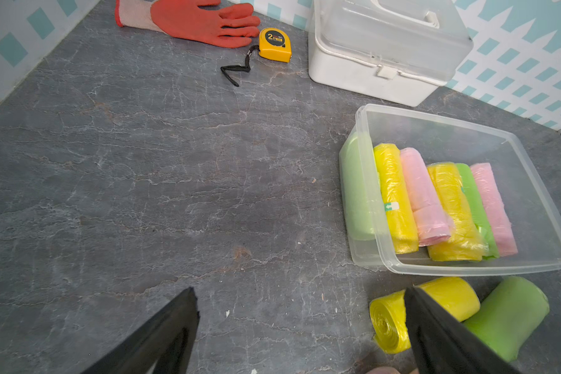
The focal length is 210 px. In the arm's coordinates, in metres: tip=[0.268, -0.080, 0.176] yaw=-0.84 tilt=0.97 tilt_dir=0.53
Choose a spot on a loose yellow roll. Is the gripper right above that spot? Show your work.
Loose yellow roll: pixel (387, 323)
Spot straight below the gripper: (259, 299)
Offset right in the image ≈ 0.139 m
Offset up in the image ≈ -0.022 m
Image right, in the arm's axes = (cos(yaw), sin(yaw)) = (cos(-0.84), sin(-0.84)) = (0.667, -0.745)
Image up, in the arm's axes = (-sin(yaw), cos(yaw)) = (0.745, 0.667)
Move = offset right × image right + offset up × image up = 0.139 × (0.667, -0.745) + (-0.022) × (0.745, 0.667) = (0.076, -0.118) m
Target = tip + move = (0.268, -0.080) + (0.076, -0.118) = (0.344, -0.198) m
Length of the move = √(0.076² + (-0.118)²) = 0.140 m
Lined up (within 0.02 m)? 0.140 ≥ 0.02, so no
